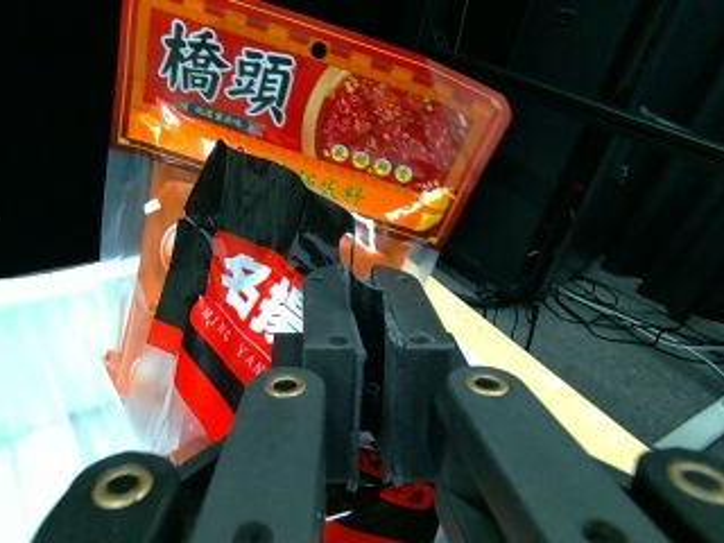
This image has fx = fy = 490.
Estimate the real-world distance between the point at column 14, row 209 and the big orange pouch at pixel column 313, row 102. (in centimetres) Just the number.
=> 108.0
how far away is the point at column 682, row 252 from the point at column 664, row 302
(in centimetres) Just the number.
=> 20.7
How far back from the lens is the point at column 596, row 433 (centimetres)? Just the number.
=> 40.7
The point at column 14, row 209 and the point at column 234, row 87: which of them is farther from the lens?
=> point at column 14, row 209
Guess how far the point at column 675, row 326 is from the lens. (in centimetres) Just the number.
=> 186.3
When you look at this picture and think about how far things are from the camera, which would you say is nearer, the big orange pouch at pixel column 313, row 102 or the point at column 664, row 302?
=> big orange pouch at pixel column 313, row 102
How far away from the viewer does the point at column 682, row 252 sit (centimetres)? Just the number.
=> 187.0
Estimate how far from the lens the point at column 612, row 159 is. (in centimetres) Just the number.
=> 137.4
